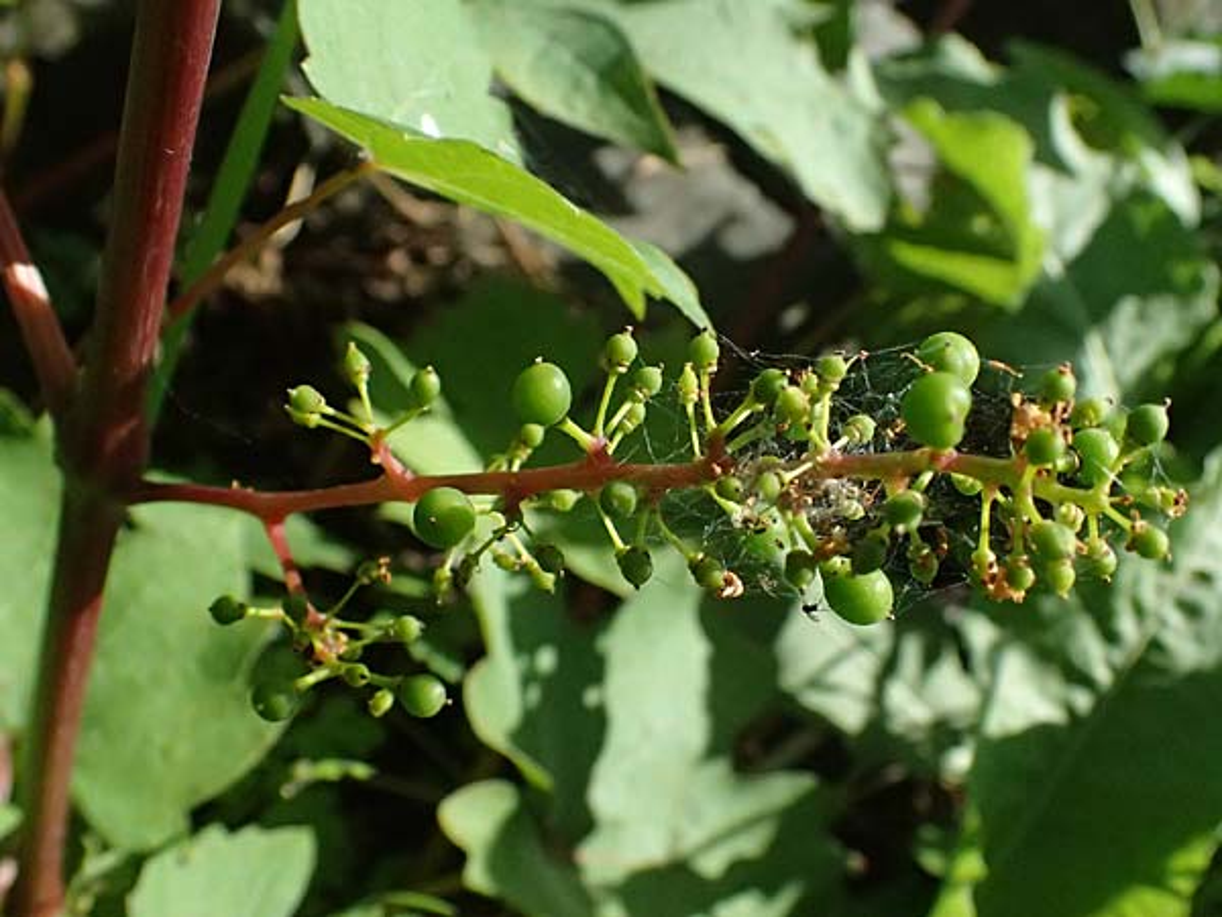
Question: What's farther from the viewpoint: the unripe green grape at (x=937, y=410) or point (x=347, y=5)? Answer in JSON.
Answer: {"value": "point (x=347, y=5)"}

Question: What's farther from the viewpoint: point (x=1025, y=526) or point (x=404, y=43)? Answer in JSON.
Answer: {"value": "point (x=404, y=43)"}

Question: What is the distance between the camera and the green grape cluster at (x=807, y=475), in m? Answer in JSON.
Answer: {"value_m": 0.204}

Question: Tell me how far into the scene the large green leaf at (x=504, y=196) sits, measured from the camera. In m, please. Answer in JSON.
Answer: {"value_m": 0.217}

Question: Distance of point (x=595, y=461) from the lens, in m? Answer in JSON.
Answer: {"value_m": 0.211}

